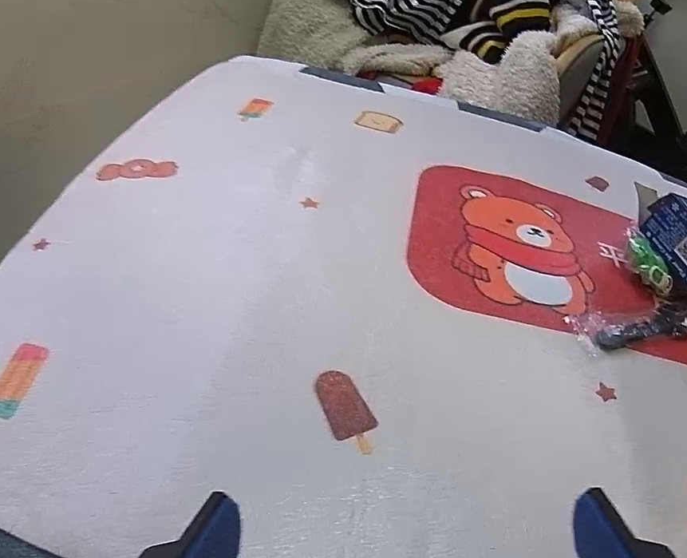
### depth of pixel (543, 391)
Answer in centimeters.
approx. 22.7 cm

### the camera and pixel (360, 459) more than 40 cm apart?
no

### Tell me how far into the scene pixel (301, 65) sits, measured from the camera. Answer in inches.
approx. 21.8 in

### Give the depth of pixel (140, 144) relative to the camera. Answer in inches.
approx. 14.3 in

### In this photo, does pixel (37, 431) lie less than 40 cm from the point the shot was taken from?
yes

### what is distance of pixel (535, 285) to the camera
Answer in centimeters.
approx. 29.1 cm

